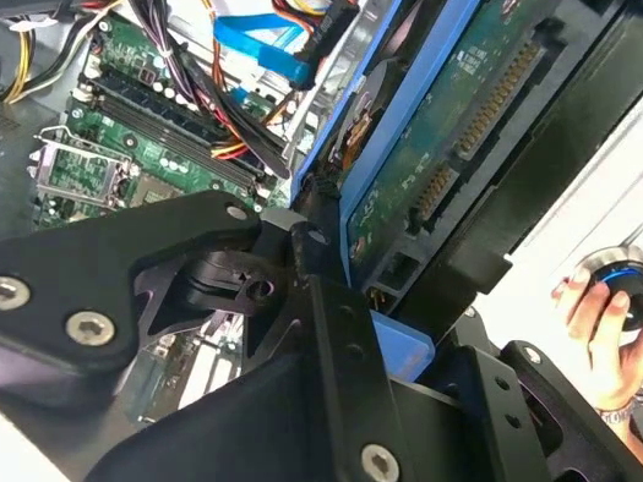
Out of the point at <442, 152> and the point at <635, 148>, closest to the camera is the point at <442, 152>.
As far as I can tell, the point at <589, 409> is 10.4 cm from the camera.
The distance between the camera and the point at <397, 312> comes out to 11.1 cm.
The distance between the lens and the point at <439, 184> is 10.1 cm.
